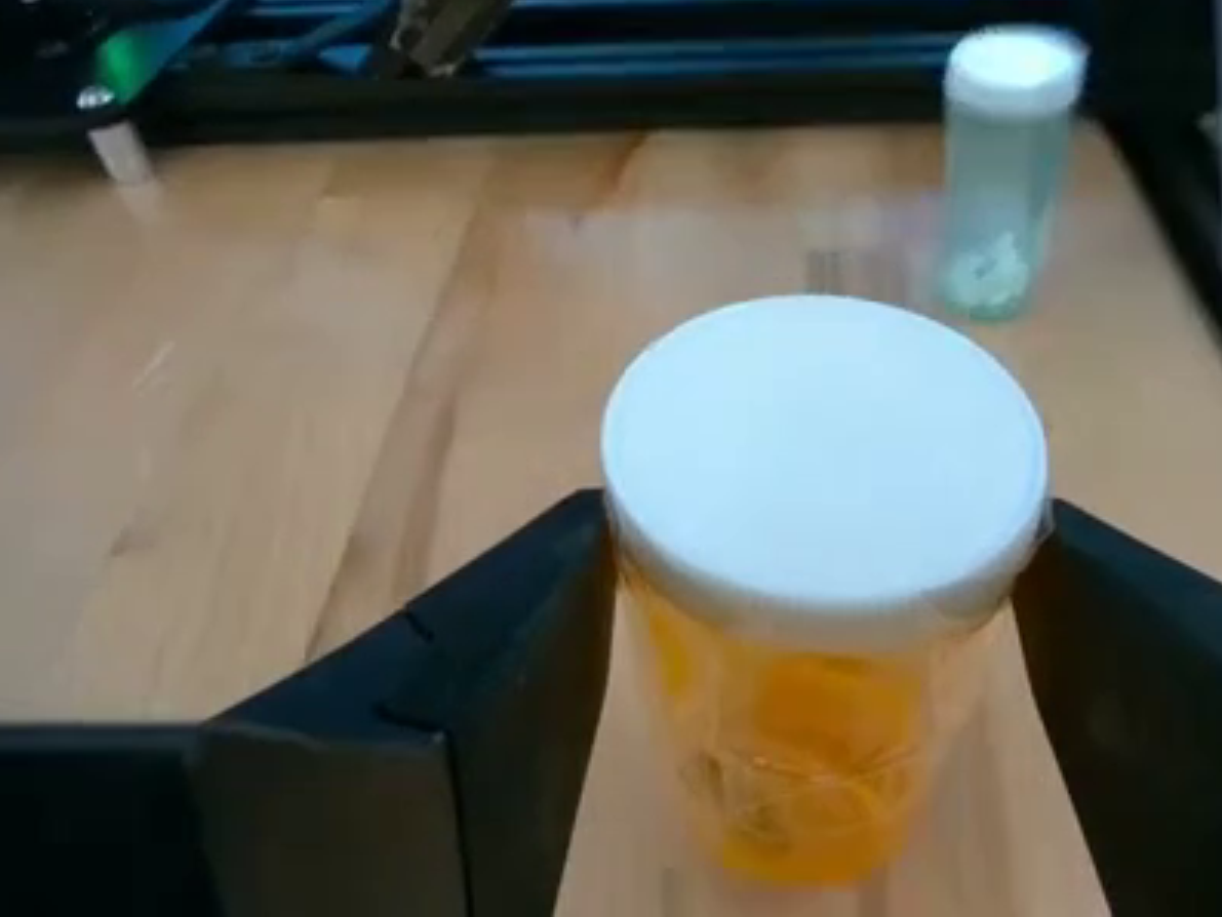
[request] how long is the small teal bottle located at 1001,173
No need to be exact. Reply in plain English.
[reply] It measures roughly 7 centimeters.
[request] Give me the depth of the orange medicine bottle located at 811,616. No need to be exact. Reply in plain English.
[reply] That's 9 centimeters.
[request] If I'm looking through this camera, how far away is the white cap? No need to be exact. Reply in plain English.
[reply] Close to 10 centimeters.
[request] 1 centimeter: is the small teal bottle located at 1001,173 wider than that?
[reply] yes
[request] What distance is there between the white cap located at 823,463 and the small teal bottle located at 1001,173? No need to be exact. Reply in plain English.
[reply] It comes to 14 centimeters.
